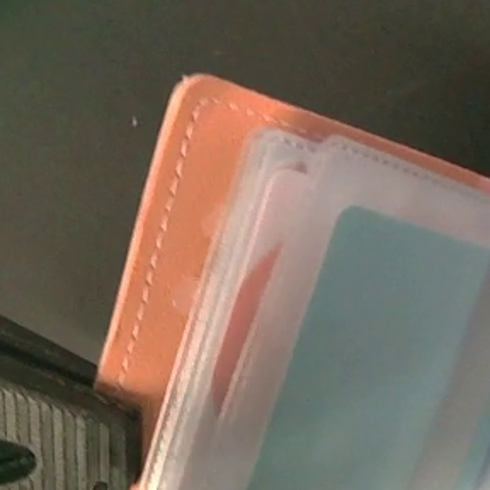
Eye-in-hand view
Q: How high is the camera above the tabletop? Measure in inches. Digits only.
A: 5.7
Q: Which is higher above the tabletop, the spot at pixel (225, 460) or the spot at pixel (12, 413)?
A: spot at pixel (12, 413)
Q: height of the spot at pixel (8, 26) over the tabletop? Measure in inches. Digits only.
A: 0.0
